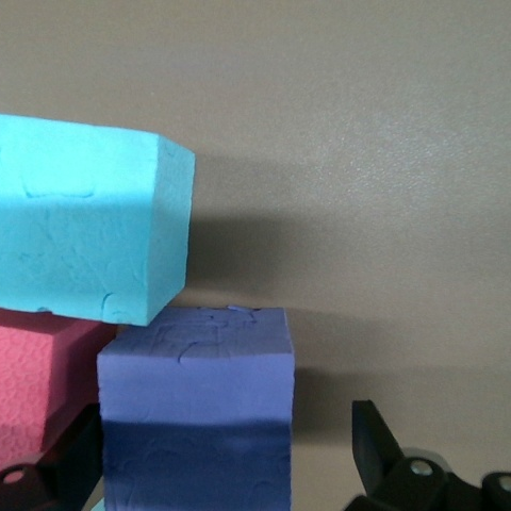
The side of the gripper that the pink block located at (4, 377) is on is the left.
